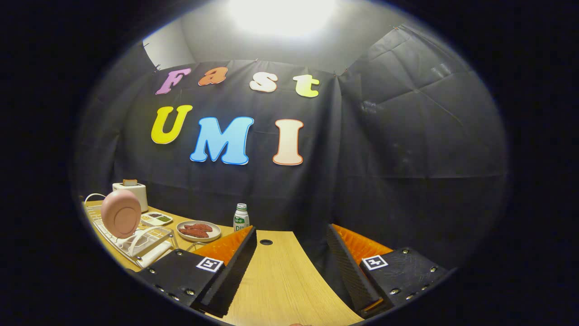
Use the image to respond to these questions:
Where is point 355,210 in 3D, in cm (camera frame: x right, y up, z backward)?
(30.5, -24.0, -67.3)

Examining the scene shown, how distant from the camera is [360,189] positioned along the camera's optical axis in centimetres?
67.6

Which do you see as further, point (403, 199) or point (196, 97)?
point (196, 97)

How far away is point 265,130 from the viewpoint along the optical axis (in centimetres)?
81.3

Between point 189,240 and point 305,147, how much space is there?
0.79m

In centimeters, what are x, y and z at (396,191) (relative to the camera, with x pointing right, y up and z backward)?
(40.1, -10.0, -47.5)

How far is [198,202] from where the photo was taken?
66.4 centimetres

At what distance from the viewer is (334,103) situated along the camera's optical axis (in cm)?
93.2

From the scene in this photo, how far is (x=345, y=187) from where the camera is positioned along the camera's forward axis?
790 mm

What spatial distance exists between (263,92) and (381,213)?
1.04m

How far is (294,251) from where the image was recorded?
45.3 cm

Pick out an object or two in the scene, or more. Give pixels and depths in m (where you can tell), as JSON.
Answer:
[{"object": "white wire dish rack", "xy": [145, 244]}, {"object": "table", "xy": [280, 276], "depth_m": 0.287}, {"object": "white toaster", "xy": [136, 189]}, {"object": "pink plate", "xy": [121, 213]}, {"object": "small divided dish", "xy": [155, 219]}, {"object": "small white bottle", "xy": [240, 216], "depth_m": 0.484}]

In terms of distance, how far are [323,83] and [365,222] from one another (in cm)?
112.1

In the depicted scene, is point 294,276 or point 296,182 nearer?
point 294,276

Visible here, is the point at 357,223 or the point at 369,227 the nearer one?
the point at 369,227

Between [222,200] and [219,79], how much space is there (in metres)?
0.97

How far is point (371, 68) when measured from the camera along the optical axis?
24.39 inches

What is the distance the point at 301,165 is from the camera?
2.715 ft
